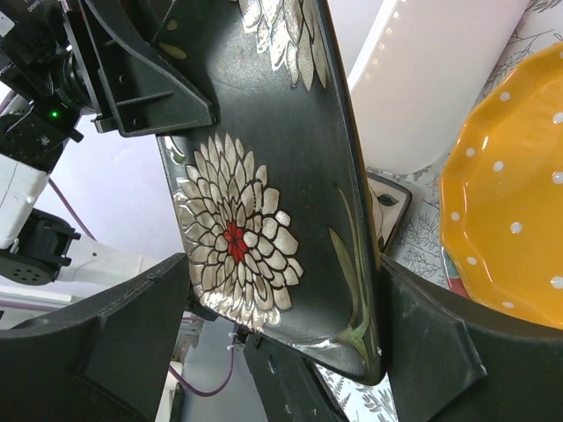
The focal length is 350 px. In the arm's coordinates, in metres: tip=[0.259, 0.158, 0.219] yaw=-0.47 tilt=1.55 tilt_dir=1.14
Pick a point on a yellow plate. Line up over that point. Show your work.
Yellow plate: at (501, 228)
Going straight down, the gripper lands at: (323, 271)
Error right in the image ≈ 0.015 m
Error up in the image ≈ 0.067 m
Image right, in the arm's axes = (cos(yaw), sin(yaw)) = (cos(-0.47), sin(-0.47)) = (0.892, -0.453)
Image up, in the arm's axes = (-sin(yaw), cos(yaw)) = (0.453, 0.892)
Move = error right × image right + error up × image up = 0.015 × (0.892, -0.453) + 0.067 × (0.453, 0.892) = (0.044, 0.053) m
Target = tip + move = (0.259, 0.158) + (0.044, 0.053) = (0.303, 0.211) m
Distance to move = √(0.044² + 0.053²) = 0.069 m
Lined up before the move (within 0.02 m)? 0.069 ≥ 0.02, so no
